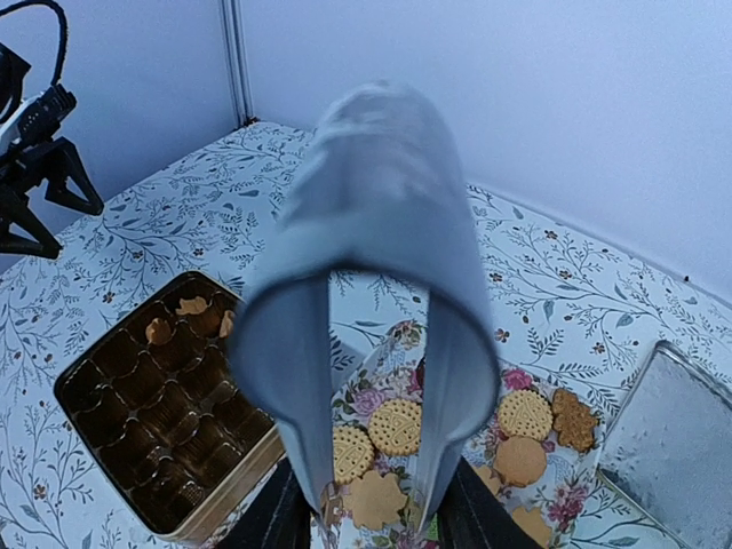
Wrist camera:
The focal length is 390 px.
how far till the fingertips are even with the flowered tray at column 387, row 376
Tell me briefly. Still 7.7 inches.
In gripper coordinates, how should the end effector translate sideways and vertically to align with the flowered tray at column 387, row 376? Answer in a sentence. You'd move 0.6 inches to the right and 5.2 inches down.
